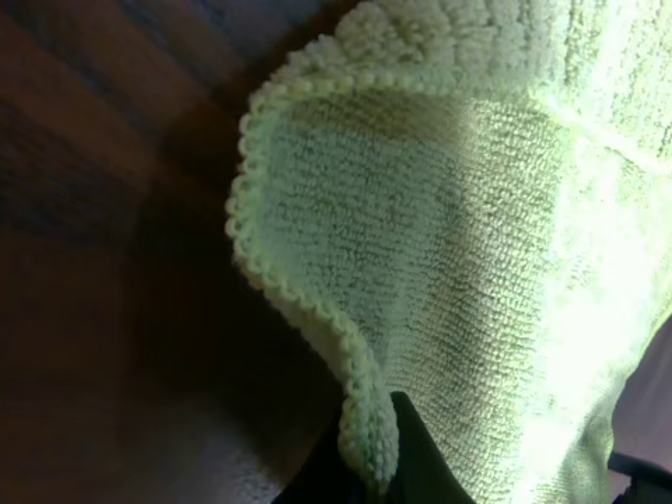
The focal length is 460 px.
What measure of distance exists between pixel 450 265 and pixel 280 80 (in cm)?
6.7

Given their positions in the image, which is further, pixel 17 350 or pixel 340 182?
pixel 340 182

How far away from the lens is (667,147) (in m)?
0.159

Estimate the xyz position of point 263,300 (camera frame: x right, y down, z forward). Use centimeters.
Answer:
(-1.3, 0.9, 8.6)

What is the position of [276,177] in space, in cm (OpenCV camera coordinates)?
(-1.0, -1.3, 7.9)

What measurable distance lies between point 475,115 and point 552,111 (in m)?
0.027

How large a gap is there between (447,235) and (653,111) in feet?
0.309

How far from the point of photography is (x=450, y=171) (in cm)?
10.6

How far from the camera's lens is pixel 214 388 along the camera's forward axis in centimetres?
8.5

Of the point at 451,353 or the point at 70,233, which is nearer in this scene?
the point at 70,233

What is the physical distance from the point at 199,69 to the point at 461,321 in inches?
3.73

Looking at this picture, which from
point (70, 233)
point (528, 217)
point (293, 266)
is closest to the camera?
point (70, 233)

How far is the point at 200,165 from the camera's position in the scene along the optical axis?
71 mm

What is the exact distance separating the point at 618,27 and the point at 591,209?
59mm

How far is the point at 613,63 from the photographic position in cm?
12.2

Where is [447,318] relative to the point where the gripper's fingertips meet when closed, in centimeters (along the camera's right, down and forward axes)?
(2.4, -1.5, 2.9)

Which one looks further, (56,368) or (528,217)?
(528,217)

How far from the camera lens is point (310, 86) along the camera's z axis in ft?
0.236

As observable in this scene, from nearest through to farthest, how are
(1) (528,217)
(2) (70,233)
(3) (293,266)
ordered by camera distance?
(2) (70,233)
(3) (293,266)
(1) (528,217)

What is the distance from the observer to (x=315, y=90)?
0.073 metres

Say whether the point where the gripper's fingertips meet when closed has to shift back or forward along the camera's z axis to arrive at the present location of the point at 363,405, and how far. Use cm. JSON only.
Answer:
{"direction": "back", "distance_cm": 2.4}

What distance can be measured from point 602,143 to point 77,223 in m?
0.144

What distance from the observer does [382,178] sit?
0.095 meters

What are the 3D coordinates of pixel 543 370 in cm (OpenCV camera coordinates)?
(8.2, 4.6, 17.2)

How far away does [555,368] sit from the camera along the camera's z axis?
18.0 cm

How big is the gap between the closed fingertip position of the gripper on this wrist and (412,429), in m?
0.023

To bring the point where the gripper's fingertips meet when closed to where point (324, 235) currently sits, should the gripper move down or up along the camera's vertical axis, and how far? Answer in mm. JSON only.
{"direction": "up", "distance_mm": 37}
